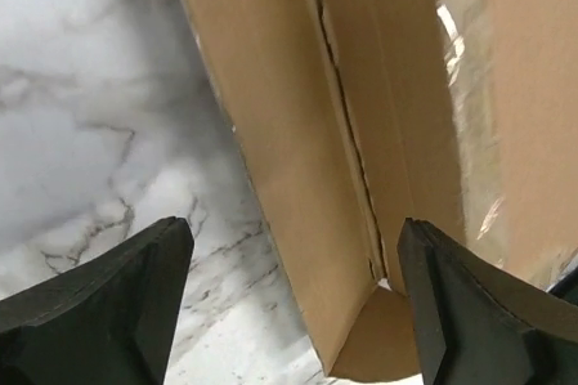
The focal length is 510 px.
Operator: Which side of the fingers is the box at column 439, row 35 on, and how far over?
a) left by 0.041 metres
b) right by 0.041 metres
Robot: b
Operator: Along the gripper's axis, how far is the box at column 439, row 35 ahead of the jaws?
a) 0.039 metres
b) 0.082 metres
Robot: a
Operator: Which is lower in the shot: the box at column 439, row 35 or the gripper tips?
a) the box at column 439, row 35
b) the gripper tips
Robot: b
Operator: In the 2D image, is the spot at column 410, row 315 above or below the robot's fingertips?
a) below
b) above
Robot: a
